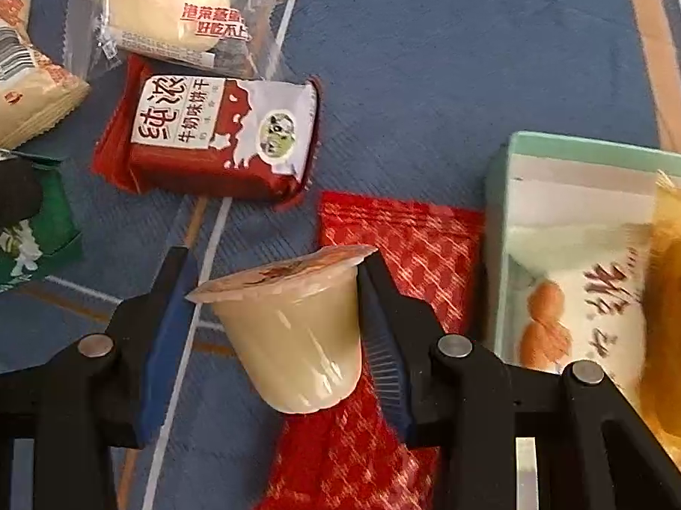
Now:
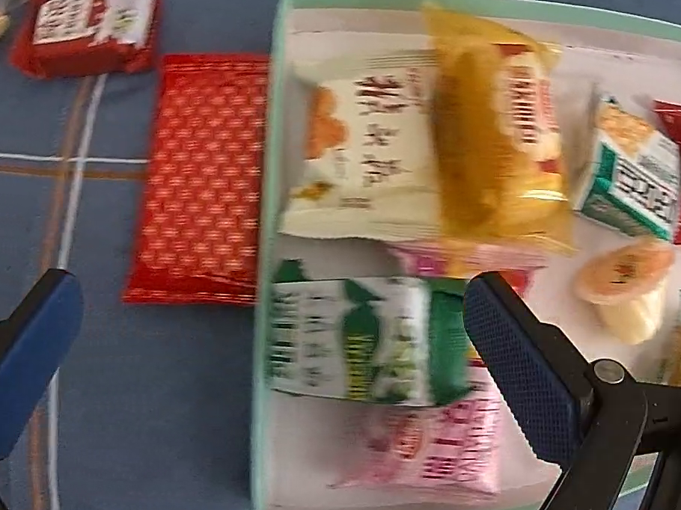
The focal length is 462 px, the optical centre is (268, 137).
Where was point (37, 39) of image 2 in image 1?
[138, 134]
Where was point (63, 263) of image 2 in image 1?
[158, 457]
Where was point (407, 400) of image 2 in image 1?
out of view
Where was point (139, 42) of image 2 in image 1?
[297, 174]
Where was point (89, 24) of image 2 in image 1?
[221, 129]
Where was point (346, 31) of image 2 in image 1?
[559, 186]
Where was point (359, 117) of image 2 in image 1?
[586, 320]
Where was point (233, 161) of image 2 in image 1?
hidden
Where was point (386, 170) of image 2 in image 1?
hidden
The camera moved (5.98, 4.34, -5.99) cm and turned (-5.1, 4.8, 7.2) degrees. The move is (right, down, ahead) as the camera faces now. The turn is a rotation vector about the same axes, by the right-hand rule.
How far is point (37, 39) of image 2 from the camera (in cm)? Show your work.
Same point in image 1: (138, 134)
Lens distortion: too large to triangulate
Depth by eye ≈ 21.6 cm
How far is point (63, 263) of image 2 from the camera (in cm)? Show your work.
Same point in image 1: (158, 457)
Lens distortion: too large to triangulate
Depth by eye ≈ 19.2 cm
